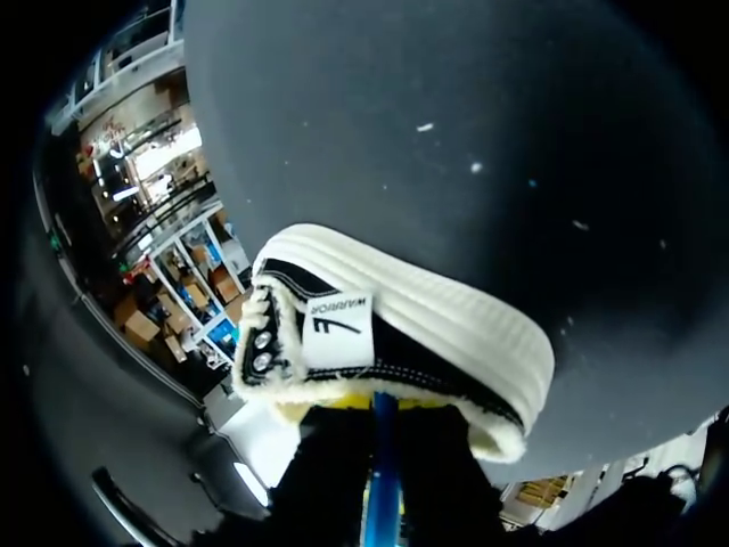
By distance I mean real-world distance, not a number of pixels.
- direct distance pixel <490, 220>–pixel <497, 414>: 7.0 cm.
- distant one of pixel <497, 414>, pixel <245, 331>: Pixel <245, 331>.
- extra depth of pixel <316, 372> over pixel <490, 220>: 2.1 cm.
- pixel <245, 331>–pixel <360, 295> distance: 8.2 cm.
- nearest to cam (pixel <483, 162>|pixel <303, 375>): Pixel <483, 162>.
